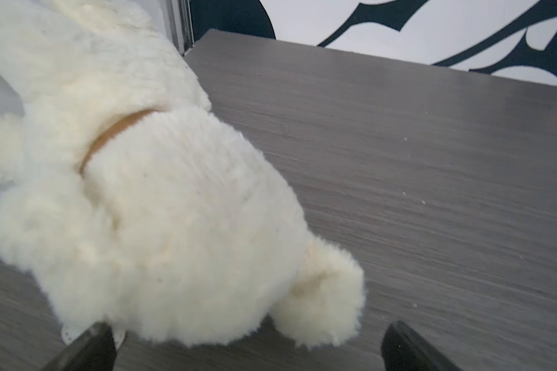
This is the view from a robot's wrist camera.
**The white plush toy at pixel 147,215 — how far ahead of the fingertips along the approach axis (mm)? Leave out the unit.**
18

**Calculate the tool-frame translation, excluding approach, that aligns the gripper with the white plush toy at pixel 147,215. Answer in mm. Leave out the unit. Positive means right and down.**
-32, -35

